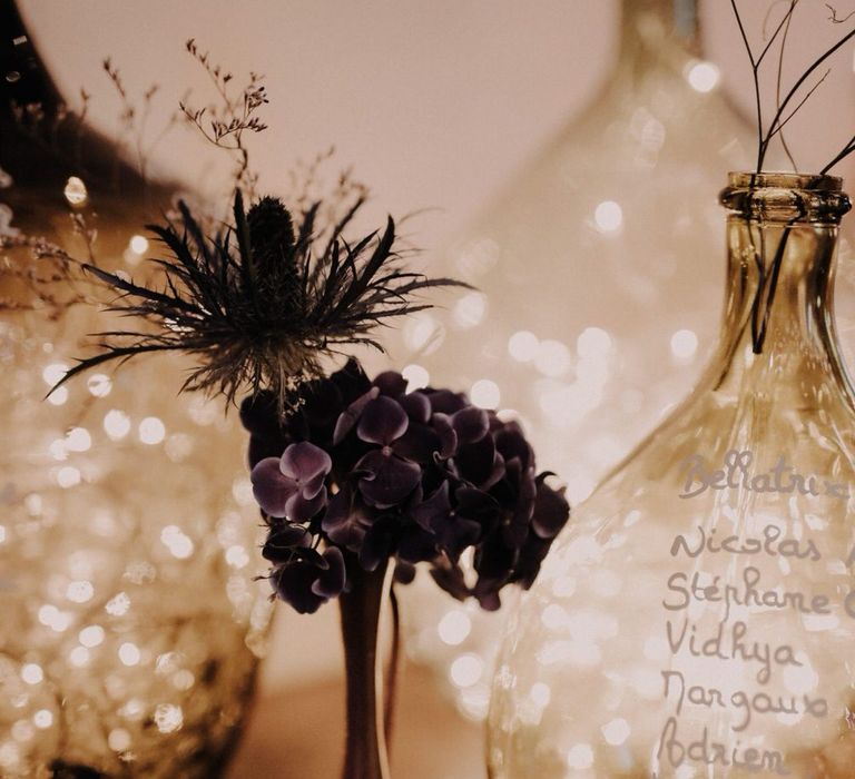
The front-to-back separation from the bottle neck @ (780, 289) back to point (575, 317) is 0.15 metres.
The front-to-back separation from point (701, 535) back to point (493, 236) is 0.16 metres.
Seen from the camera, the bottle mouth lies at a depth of 0.44 metres.
